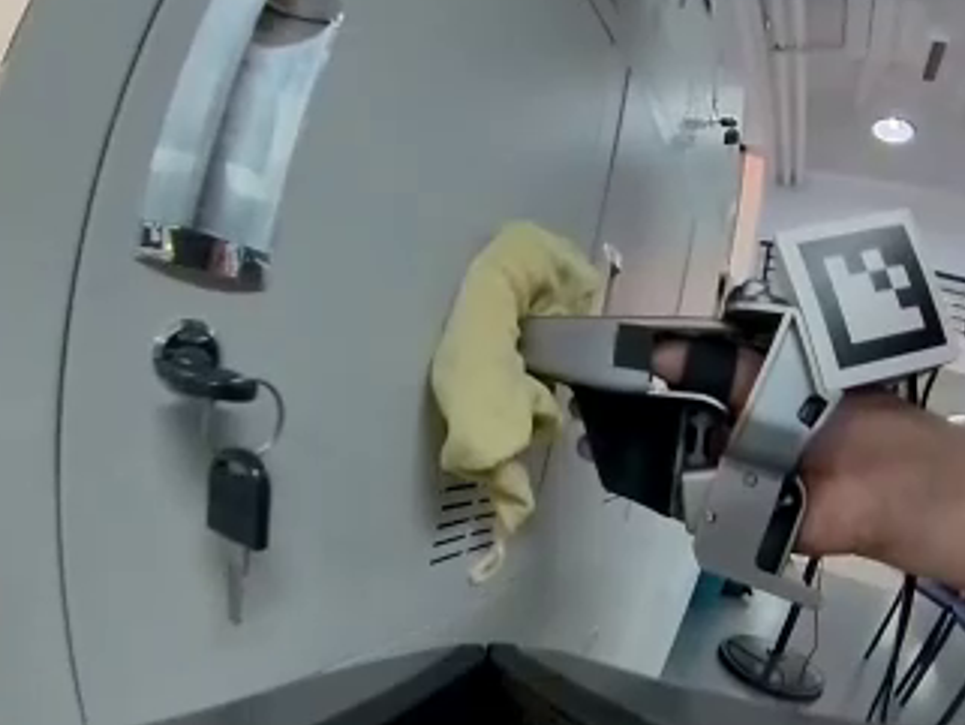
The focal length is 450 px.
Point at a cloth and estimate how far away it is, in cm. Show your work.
Location: (497, 383)
Edge pixels: (431, 378), (560, 420)
Apparent size = √((560 − 431)² + (420 − 378)²) = 136 px
True size ≈ 6.0 cm
Distance from the camera = focal length × true size ÷ apparent size = 450 × 6.0 ÷ 136 = 19.9 cm
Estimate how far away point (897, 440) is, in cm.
14.0
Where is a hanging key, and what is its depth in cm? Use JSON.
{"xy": [232, 503], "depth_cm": 11.2}
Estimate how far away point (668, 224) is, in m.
0.448
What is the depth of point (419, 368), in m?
0.205
